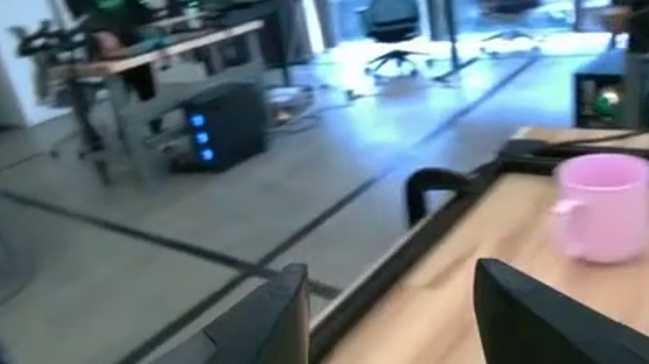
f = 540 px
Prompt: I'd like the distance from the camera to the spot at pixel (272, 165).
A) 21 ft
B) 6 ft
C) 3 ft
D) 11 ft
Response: D

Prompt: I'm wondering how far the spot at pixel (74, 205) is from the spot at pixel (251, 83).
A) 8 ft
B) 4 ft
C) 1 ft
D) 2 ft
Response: B

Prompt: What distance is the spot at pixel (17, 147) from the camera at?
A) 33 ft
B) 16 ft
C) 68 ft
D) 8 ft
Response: B

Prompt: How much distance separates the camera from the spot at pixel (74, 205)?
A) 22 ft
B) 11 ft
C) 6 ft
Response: B

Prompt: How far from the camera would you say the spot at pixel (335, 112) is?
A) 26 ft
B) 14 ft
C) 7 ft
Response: B

